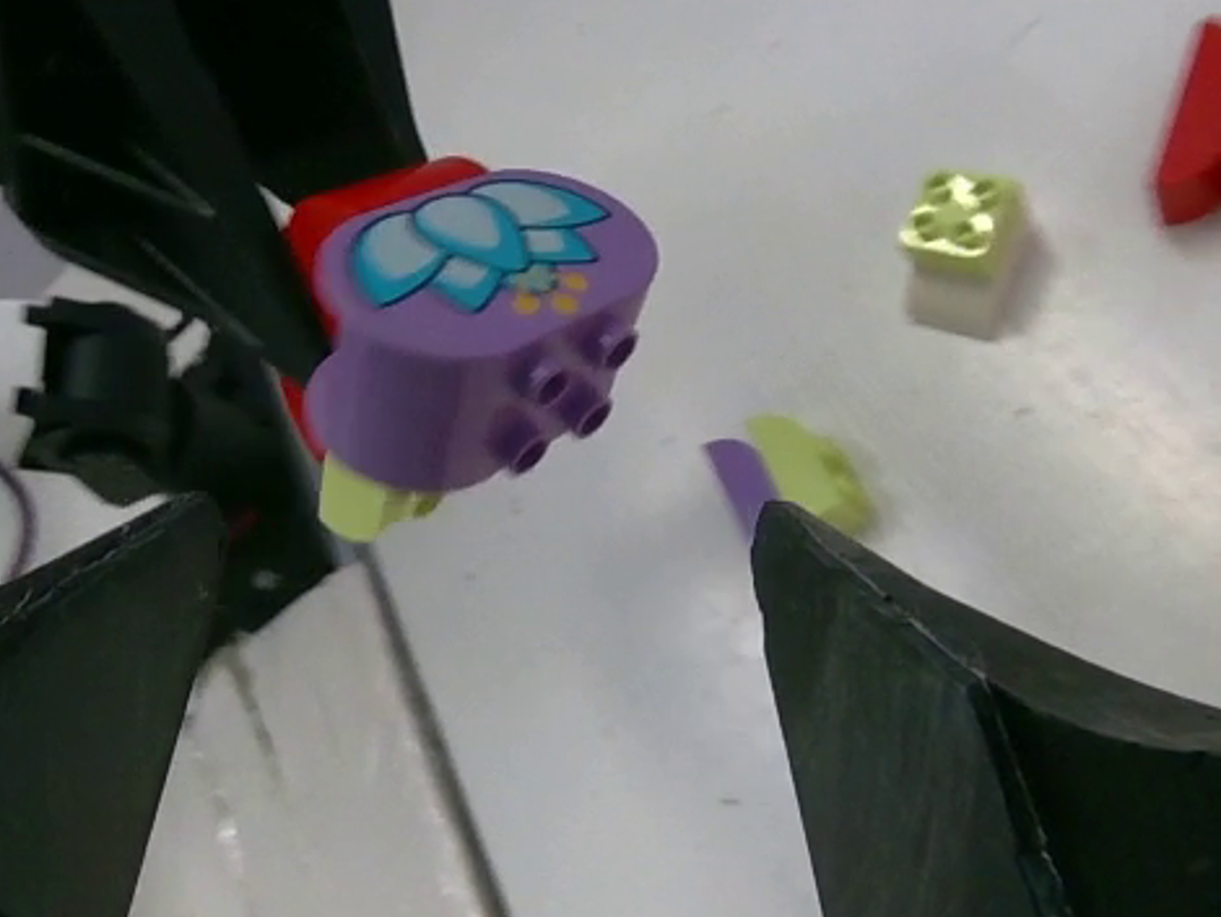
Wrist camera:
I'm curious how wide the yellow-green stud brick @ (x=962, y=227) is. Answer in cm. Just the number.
3.6
